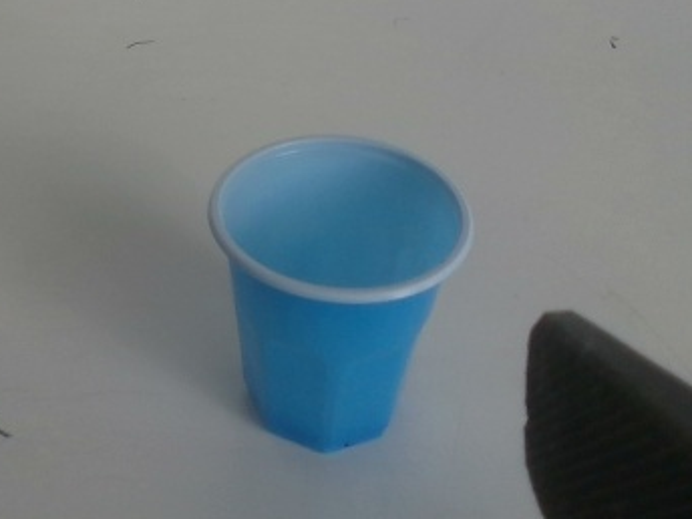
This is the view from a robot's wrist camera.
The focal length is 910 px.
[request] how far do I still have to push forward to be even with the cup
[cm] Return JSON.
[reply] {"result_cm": 17.6}
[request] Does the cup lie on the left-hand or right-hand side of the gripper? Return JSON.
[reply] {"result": "right"}
